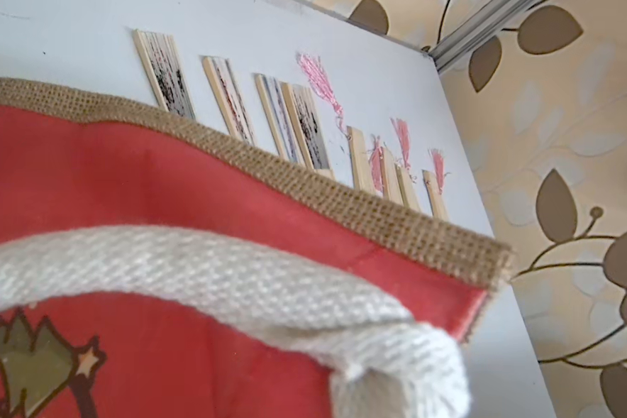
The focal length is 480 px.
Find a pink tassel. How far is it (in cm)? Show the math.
Position in the image: (311, 65)
Endpoints: (305, 54), (346, 131)
Size in pixels = √((346 − 305)² + (131 − 54)²) = 87 px
Actual size ≈ 11.0 cm
Depth = focal length × actual size ÷ size in pixels = 480 × 11.0 ÷ 87 = 60.7 cm
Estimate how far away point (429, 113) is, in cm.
78.4
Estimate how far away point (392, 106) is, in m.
0.725
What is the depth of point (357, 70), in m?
0.696
